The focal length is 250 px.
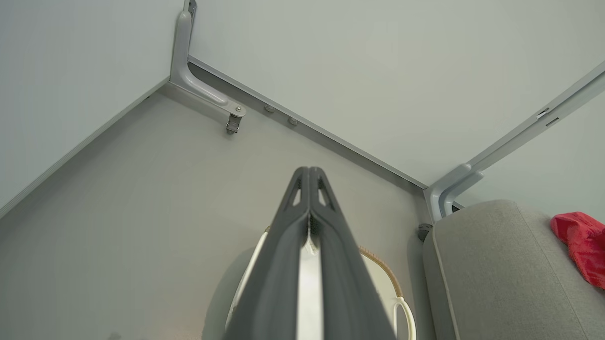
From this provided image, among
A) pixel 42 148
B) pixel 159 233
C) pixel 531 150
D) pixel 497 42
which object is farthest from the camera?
pixel 531 150

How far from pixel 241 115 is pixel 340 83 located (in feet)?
0.961

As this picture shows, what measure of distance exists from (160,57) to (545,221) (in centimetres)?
92.8

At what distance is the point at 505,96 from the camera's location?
25.24 inches

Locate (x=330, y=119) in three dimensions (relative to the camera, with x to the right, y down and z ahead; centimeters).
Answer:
(8.9, -16.2, 77.0)

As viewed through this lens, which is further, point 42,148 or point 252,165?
point 252,165

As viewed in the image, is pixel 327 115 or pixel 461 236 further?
pixel 327 115

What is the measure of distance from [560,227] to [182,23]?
91.4 centimetres

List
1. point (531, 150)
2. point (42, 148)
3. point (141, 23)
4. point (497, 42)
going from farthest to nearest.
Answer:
point (531, 150), point (497, 42), point (141, 23), point (42, 148)

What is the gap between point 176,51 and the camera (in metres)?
0.550

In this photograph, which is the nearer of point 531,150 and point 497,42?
point 497,42

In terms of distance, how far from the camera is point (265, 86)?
0.723 m

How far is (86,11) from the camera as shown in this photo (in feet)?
0.935

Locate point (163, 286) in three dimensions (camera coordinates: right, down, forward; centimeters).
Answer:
(-24.4, 20.4, 42.5)

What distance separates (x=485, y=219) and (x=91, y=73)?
0.834 m

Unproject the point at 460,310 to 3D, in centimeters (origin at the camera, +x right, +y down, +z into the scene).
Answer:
(34.5, 30.7, 52.7)

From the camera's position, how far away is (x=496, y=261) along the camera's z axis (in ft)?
1.668

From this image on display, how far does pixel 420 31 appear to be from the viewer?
1.858 ft

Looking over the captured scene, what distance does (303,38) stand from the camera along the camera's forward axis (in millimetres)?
614

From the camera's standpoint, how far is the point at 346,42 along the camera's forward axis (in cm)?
60.7

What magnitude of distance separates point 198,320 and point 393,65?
71.3cm

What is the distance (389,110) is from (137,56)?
0.634 metres

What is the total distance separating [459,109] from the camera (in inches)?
26.94
